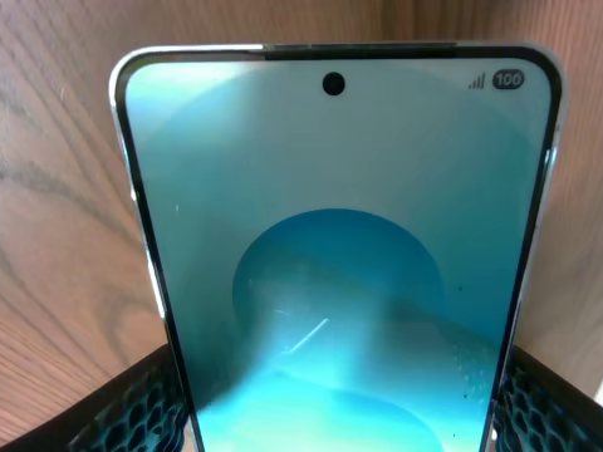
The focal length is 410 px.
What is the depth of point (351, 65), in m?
0.065
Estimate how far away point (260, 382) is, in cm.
9.1
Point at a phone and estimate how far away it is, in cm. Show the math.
Position in the image: (341, 163)
Opposite edges: (146, 249), (533, 246)
Size in pixels = √((533 − 146)² + (249 − 246)²) = 387 px
Actual size ≈ 7.3 cm
Distance = focal length × actual size ÷ size in pixels = 410 × 7.3 ÷ 387 = 7.7 cm
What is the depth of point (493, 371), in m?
0.086
